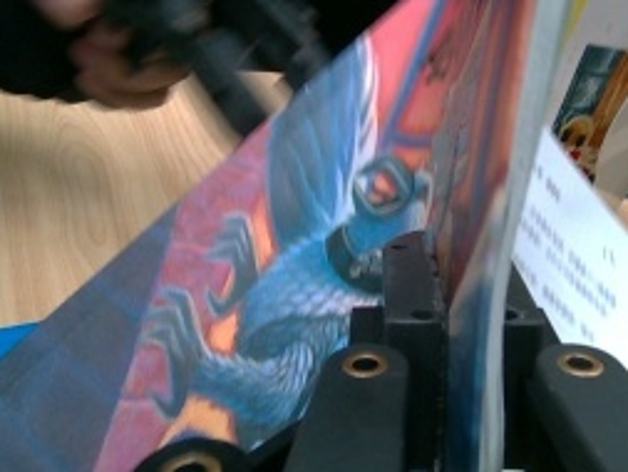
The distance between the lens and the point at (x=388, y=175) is 13 cm.
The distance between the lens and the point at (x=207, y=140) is 46 cm.
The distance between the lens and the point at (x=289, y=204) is 15 cm.
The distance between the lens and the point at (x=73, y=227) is 34 cm.
